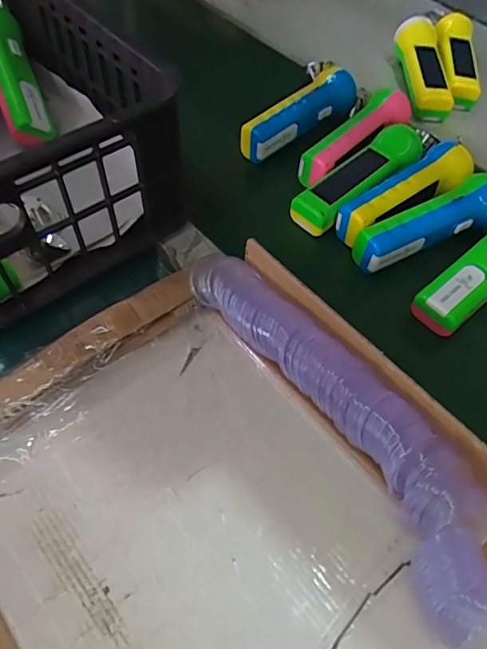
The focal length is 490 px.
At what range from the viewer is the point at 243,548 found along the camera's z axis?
313 mm

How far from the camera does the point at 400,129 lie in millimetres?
533

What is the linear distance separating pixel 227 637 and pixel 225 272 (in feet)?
0.823

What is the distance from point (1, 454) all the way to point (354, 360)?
0.254m

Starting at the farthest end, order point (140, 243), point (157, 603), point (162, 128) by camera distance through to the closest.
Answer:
point (140, 243) > point (162, 128) > point (157, 603)

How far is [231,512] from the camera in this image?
32.3 cm

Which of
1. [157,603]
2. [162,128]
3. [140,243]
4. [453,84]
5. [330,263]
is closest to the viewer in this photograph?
[157,603]

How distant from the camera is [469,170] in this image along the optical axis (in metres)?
0.502

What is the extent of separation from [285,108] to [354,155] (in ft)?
0.343

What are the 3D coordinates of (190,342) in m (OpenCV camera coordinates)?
(-0.043, 0.015, 0.393)

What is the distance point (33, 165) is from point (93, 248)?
0.117m

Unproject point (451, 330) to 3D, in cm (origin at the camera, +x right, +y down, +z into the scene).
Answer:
(17.4, 0.5, 40.6)

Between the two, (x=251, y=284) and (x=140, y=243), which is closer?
(x=251, y=284)

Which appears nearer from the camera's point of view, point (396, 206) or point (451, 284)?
point (451, 284)

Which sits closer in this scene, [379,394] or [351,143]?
[379,394]

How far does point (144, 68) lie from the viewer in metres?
0.391

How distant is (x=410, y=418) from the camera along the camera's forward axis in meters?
0.318

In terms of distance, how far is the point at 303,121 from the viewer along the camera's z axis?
21.75 inches

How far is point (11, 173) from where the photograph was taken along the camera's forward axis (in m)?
0.313

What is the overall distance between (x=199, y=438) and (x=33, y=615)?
14.5cm

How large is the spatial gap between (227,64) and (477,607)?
810 mm

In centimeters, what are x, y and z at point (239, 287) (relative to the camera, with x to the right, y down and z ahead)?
(-0.3, -2.9, 38.2)

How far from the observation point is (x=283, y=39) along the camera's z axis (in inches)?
33.51
